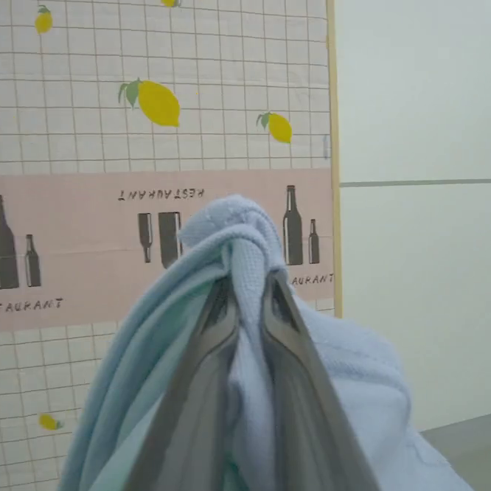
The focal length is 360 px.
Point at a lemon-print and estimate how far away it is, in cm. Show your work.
Pixel: (160, 105)
Edge pixels: (126, 83), (178, 117)
Size in pixels = sqrt((178 - 126)^2 + (117 - 83)^2) = 62 px
Real size: about 11.8 cm
Depth = focal length * real size / size in pixels = 360 * 11.8 / 62 = 68.5 cm
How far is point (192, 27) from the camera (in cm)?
71.3
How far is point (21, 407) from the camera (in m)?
0.747
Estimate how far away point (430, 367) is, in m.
1.033
